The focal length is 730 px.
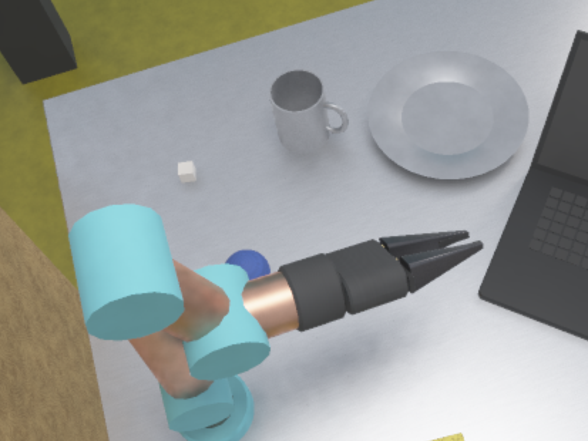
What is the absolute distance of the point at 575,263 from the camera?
1.002 meters

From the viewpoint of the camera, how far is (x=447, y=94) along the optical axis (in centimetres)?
118.5

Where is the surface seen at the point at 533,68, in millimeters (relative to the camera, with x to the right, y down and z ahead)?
(396, -251, 1196)

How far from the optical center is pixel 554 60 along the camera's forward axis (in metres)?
1.199

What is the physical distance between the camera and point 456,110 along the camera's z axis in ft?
3.830

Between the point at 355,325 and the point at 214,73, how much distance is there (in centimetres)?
52.1

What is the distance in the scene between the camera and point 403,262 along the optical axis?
0.727 m

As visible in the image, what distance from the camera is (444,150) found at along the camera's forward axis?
1.132m

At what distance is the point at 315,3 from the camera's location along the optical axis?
8.466 ft

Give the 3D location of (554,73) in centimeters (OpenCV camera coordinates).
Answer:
(42.9, -24.3, 118.6)

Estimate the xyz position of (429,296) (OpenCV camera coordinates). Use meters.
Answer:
(0.191, 0.107, 1.019)

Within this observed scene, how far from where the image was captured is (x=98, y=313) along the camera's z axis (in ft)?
1.877

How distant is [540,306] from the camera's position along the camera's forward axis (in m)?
0.979
